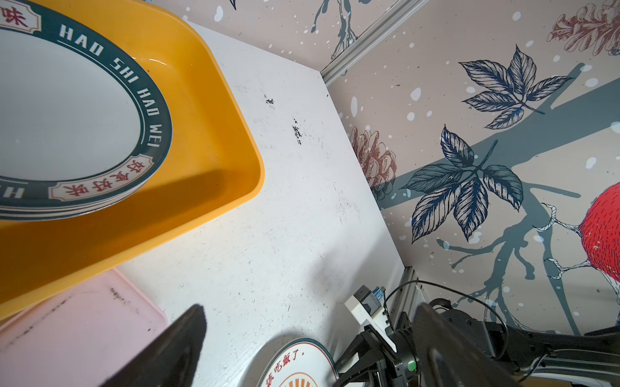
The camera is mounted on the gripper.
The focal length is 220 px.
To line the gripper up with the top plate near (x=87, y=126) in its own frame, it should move 0.200m to the left and 0.046m up.
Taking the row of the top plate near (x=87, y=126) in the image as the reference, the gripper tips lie below it.
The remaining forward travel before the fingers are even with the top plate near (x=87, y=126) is 0.143m.
